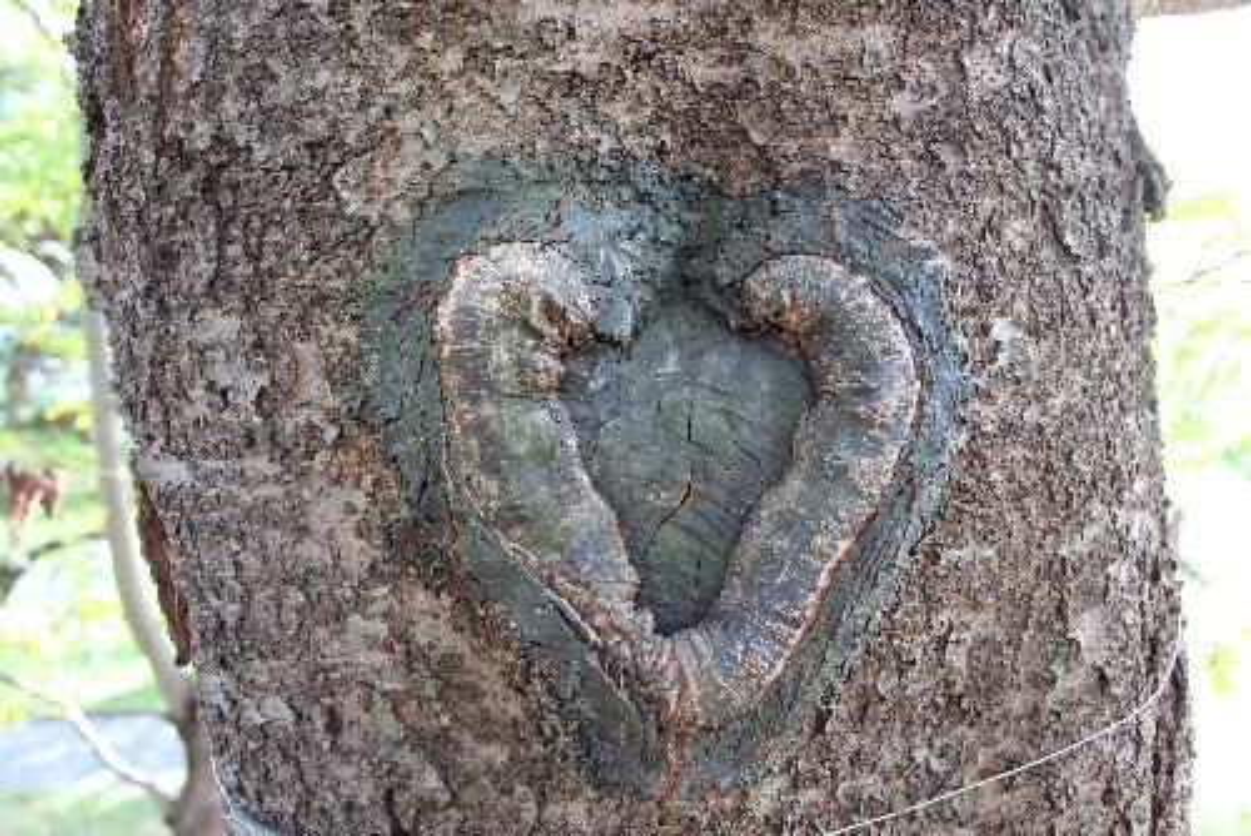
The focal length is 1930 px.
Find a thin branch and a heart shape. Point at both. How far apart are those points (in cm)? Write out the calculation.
Thin branch: at (123, 524), depth ≈ 174.0 cm
Heart shape: at (586, 534), depth ≈ 66.7 cm
Offset across the image ≈ 44.2 cm
Depth offset = 174.0 − 66.7 = 107.3 cm
Straight-line distance = √(offset across the image² + depth offset²) = √(44.2² + 107.3²) = 116.0 cm
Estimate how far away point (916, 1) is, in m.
0.70
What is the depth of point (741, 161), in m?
0.70
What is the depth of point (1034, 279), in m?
0.72
